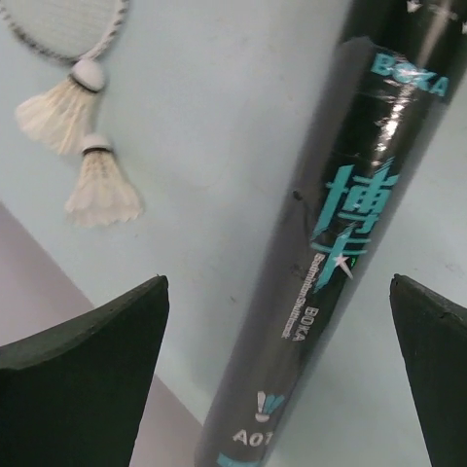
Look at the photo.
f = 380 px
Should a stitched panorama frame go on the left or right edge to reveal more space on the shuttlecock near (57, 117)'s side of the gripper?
left
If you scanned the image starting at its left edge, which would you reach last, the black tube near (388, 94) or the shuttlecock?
the black tube
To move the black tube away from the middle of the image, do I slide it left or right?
right
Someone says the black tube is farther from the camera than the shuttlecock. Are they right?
no
